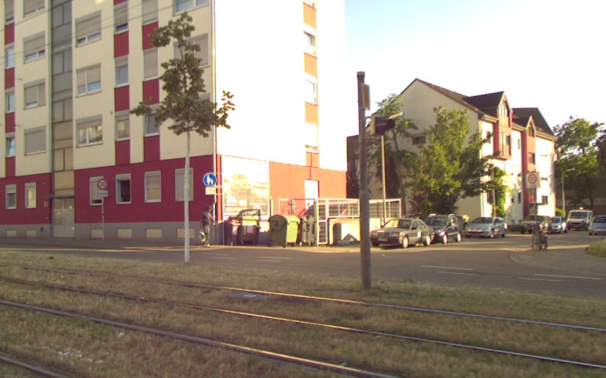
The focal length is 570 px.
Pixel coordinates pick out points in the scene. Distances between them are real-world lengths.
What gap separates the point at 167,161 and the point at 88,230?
6794 millimetres

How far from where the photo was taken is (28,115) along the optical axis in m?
32.7

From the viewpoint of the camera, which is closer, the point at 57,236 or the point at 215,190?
the point at 215,190

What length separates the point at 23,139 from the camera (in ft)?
108

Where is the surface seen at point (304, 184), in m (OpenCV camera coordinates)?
(0.02, -0.23, 32.00)

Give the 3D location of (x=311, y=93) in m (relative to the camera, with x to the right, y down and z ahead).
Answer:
(0.45, -5.37, 33.26)

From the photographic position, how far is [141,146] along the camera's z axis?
2763 centimetres

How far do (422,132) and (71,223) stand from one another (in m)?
37.5

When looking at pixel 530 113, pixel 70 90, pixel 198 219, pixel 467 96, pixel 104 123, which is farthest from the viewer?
pixel 530 113

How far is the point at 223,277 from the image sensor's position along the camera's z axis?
10431 millimetres

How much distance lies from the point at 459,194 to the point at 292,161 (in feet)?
76.7

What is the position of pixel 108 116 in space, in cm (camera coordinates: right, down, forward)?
(-1027, -373, 2892)

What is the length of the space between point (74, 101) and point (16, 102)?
18.7 feet

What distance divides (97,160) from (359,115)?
23259mm

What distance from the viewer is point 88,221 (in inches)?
1164

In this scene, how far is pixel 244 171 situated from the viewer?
88.6ft

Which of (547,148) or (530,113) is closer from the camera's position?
(547,148)

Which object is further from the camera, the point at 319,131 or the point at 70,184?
the point at 319,131

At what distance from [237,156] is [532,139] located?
1854 inches

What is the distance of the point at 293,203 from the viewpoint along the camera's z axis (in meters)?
28.0

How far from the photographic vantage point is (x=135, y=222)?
2777 centimetres

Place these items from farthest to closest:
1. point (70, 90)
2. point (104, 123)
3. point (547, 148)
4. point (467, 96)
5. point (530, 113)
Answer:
point (530, 113) → point (547, 148) → point (467, 96) → point (70, 90) → point (104, 123)

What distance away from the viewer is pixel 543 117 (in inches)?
2945
